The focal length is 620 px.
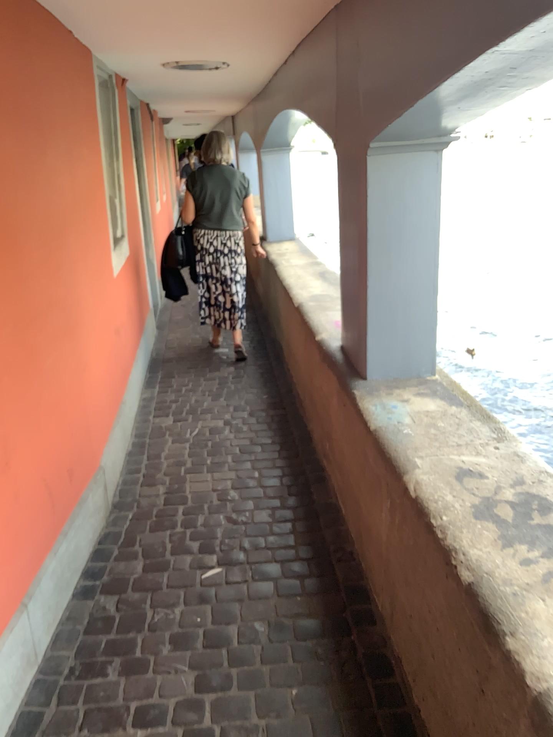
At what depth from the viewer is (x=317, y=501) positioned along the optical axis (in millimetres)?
2682

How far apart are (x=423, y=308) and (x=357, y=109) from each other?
0.75 metres

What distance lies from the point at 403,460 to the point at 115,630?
1.08m

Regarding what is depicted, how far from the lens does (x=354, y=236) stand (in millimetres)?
2209

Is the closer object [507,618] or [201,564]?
[507,618]

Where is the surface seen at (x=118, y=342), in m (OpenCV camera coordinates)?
(-0.84, -0.10, 3.31)

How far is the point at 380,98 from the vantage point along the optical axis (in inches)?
72.5

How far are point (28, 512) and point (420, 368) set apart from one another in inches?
57.9

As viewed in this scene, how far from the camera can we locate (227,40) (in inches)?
116

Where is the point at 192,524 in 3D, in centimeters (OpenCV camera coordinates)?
(-34, 67, 254)

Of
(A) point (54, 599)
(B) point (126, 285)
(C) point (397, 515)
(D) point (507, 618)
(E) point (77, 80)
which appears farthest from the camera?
(B) point (126, 285)

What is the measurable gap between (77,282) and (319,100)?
4.24 ft

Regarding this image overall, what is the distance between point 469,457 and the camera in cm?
177

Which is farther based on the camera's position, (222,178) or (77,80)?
(222,178)

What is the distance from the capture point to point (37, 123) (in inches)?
79.4

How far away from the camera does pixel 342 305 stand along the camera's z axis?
92.5 inches

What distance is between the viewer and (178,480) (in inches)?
113

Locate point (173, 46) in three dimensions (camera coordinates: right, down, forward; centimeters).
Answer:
(-50, -153, 301)

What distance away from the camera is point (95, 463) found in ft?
8.44

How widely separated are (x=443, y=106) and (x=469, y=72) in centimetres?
34

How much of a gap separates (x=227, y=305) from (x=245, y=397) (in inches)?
39.2

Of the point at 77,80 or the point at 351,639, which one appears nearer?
the point at 351,639

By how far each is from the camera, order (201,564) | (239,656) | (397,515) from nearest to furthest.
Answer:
1. (397,515)
2. (239,656)
3. (201,564)
